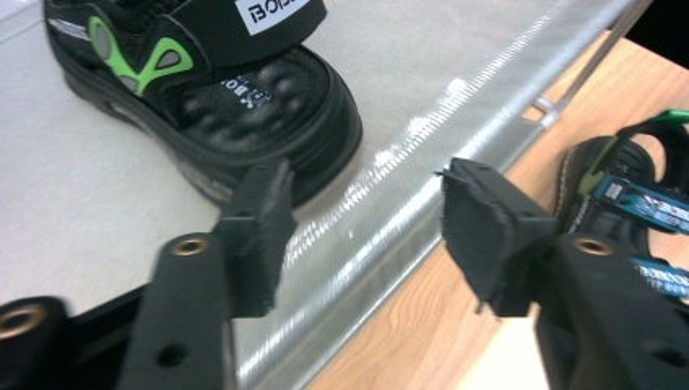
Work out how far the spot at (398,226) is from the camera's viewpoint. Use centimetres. Approximately 12.7 cm
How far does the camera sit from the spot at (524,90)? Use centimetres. Approximately 15.0 cm
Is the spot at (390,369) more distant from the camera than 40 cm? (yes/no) No
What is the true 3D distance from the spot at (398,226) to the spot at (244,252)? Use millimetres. Approximately 66 mm
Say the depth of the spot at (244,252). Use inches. Approximately 2.9 in
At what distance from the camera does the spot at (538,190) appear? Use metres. Approximately 0.336 m
